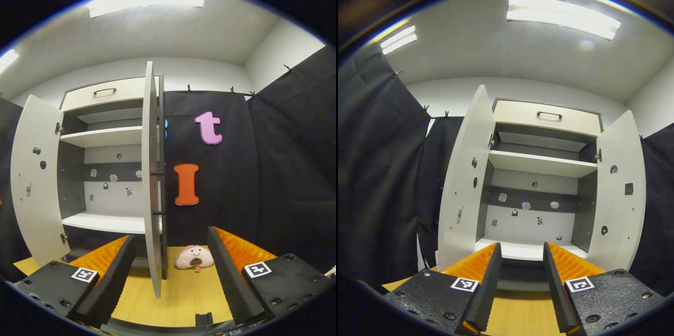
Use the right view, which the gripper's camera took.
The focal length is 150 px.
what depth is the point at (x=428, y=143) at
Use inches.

About 46.4 in.

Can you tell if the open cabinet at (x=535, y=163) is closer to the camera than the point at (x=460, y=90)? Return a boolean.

True

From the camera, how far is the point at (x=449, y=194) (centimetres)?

About 31.6 cm.

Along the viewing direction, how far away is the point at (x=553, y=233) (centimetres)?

About 77.3 cm.

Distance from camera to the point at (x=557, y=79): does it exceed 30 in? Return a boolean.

True

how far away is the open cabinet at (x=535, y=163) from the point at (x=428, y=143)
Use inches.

About 39.4 in.

